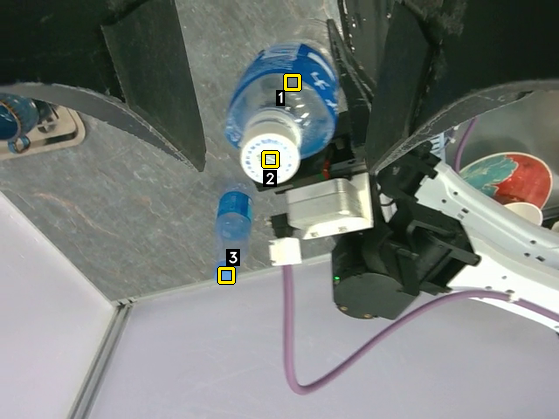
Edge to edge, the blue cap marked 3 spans 31 mm.
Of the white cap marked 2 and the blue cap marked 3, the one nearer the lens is the white cap.
